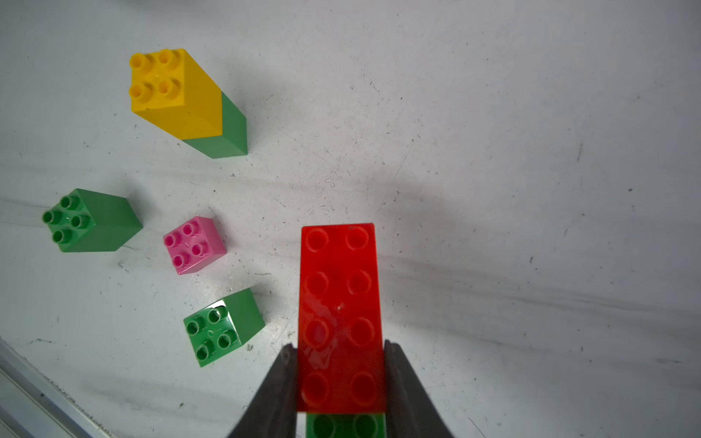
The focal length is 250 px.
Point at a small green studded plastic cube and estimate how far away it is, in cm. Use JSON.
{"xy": [227, 323], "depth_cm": 15.9}
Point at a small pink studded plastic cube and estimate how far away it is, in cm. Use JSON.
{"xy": [193, 244], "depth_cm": 18.1}
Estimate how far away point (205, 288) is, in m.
0.201
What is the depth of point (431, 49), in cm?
20.7
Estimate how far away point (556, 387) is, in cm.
17.5
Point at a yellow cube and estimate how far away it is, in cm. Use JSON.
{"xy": [176, 96], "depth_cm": 13.6}
